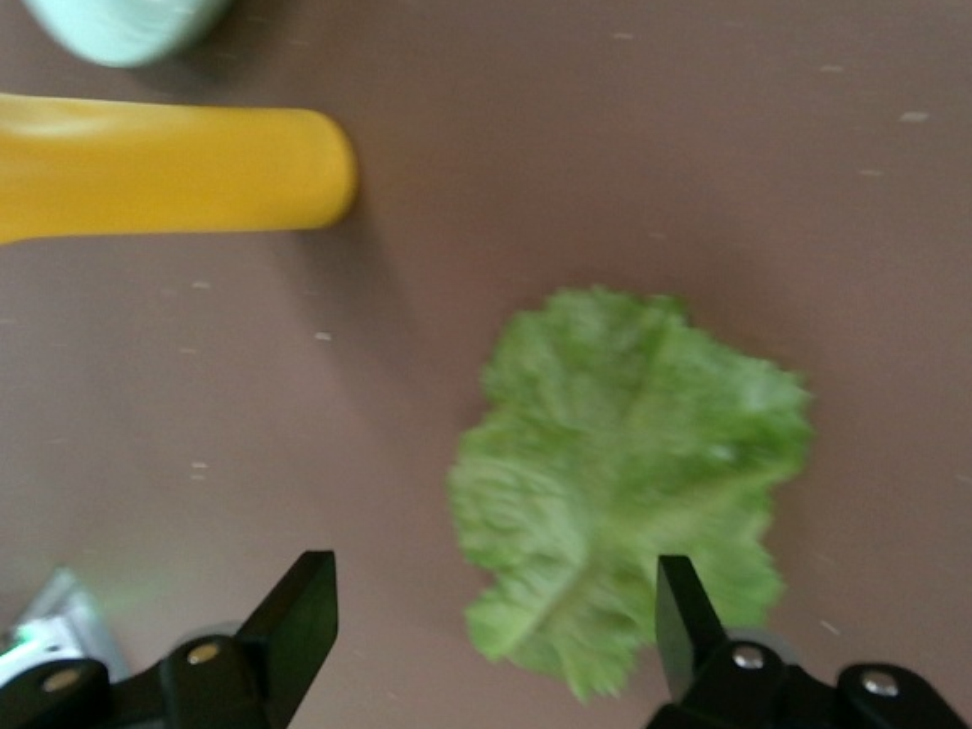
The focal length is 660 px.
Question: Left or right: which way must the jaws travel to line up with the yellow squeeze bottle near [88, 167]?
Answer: left

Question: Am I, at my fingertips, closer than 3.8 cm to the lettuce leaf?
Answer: no

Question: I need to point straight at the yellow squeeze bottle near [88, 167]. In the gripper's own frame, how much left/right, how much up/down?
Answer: 11.5 cm to the left, 10.5 cm up

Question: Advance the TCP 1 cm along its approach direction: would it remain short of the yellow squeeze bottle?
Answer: yes

